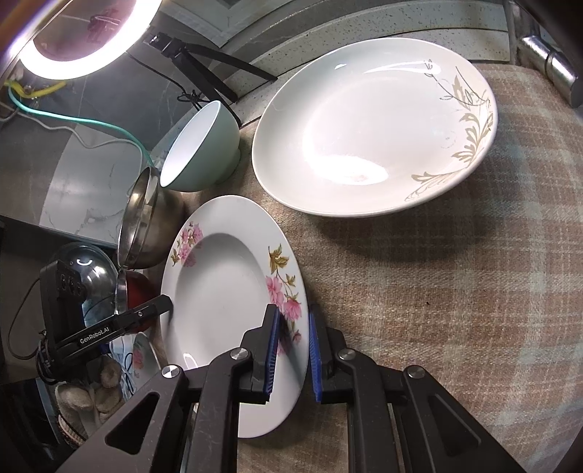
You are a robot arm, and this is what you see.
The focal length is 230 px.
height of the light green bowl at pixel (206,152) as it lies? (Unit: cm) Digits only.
5.7
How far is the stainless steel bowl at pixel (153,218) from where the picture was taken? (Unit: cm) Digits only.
21.4
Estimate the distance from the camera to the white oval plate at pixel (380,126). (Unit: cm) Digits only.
13.4
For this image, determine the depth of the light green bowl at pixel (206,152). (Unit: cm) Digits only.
17.5
